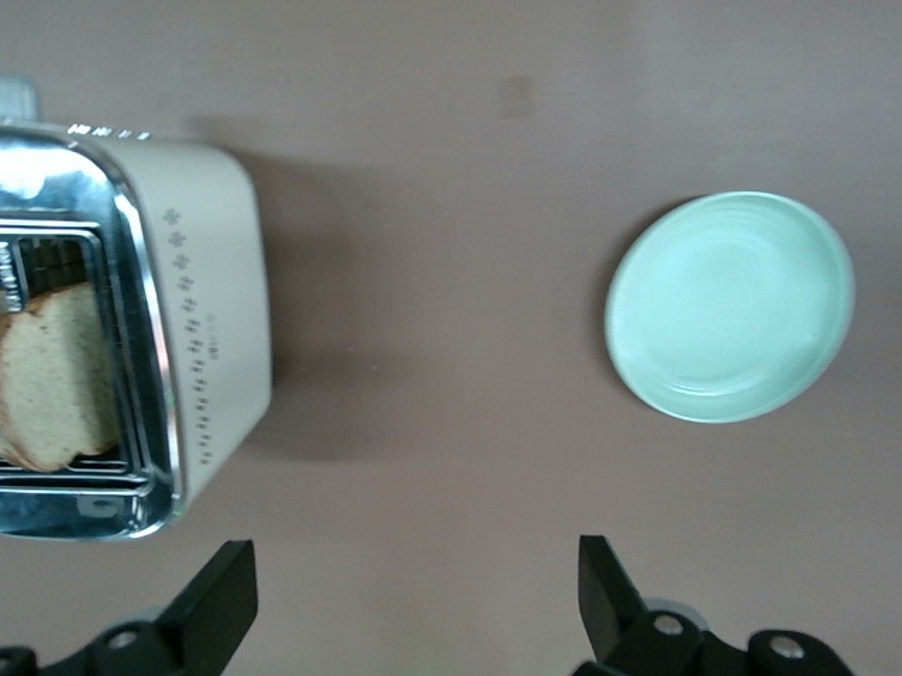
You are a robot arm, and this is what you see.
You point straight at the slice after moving 214 millimeters left and 19 millimeters up.
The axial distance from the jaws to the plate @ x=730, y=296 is 309 millimeters.
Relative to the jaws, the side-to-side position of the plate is 245 millimeters right.
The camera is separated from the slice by 306 millimeters.
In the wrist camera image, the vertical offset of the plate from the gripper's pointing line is 76 millimeters up.
